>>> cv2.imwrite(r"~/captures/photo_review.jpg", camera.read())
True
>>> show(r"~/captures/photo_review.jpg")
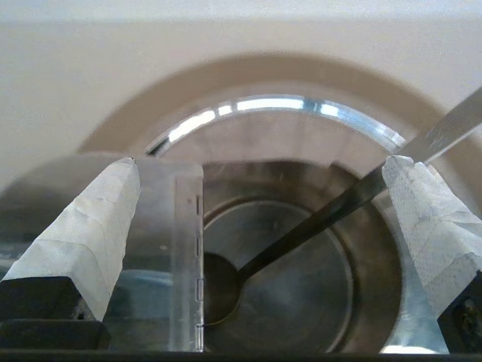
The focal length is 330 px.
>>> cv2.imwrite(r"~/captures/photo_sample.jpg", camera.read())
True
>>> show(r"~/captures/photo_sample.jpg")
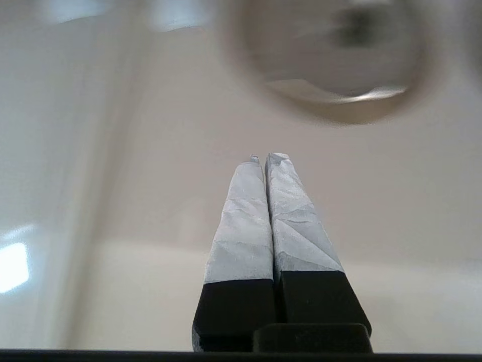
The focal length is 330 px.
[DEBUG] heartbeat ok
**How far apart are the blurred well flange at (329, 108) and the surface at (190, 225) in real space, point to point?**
roughly 9.5 inches

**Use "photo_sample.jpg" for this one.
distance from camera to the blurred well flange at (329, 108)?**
roughly 17.4 inches

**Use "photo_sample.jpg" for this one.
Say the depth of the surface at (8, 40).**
roughly 17.7 inches

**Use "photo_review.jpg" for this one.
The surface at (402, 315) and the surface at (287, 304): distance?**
roughly 2.6 inches

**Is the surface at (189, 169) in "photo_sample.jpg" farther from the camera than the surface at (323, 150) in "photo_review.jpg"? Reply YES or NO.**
YES

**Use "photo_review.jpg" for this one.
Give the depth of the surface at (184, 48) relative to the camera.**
roughly 10.5 inches

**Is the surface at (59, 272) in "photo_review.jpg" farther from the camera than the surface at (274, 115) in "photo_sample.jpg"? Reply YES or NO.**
NO

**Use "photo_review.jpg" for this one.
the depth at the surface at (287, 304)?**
roughly 7.7 inches

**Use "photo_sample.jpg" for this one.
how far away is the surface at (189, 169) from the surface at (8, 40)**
roughly 12.8 inches

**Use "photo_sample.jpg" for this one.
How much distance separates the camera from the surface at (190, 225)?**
roughly 14.9 inches

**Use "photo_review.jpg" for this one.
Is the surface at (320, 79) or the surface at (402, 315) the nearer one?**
the surface at (402, 315)

